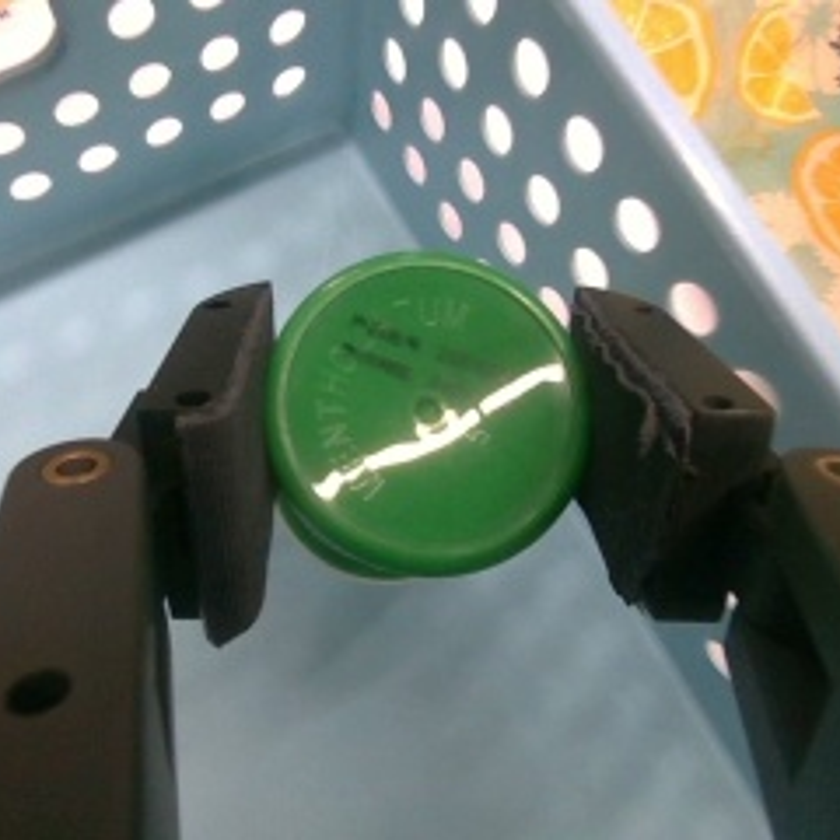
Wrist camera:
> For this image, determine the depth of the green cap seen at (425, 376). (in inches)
Estimated at 3.6 inches.
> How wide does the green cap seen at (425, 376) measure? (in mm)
Roughly 38 millimetres.
